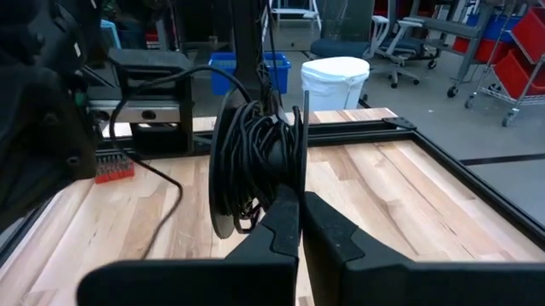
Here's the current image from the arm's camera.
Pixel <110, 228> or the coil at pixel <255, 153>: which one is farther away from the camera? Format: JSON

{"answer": "pixel <110, 228>"}

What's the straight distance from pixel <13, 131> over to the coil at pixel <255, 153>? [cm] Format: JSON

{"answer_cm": 9.1}

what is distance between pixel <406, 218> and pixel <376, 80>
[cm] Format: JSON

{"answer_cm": 337.8}

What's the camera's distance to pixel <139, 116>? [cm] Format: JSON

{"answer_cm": 13.9}

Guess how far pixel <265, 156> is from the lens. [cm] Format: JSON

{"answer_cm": 12.0}

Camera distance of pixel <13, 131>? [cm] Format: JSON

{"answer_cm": 10.0}

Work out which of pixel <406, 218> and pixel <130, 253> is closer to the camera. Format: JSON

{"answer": "pixel <130, 253>"}

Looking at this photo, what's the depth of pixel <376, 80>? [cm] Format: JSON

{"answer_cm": 345.7}

